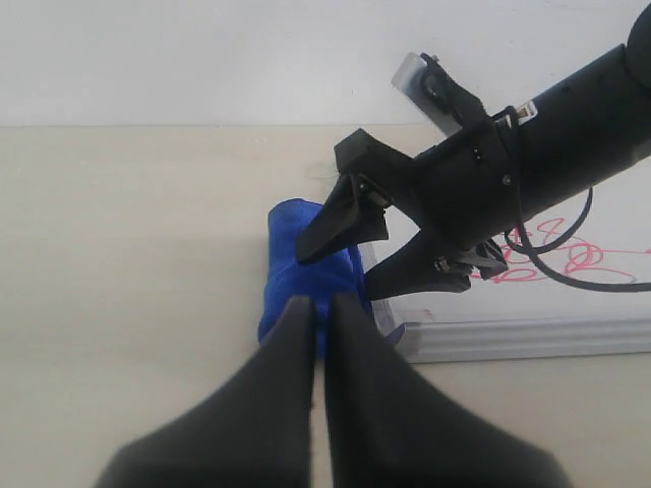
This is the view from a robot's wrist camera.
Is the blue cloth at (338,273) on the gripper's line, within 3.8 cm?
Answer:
No.
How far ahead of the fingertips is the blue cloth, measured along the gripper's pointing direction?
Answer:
21.2 cm.
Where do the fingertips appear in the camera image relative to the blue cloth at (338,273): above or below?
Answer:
Below.
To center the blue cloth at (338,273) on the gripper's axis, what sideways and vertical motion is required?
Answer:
0.8 cm to the right, 8.4 cm down.
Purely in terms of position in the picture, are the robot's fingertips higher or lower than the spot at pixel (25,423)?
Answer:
Higher.
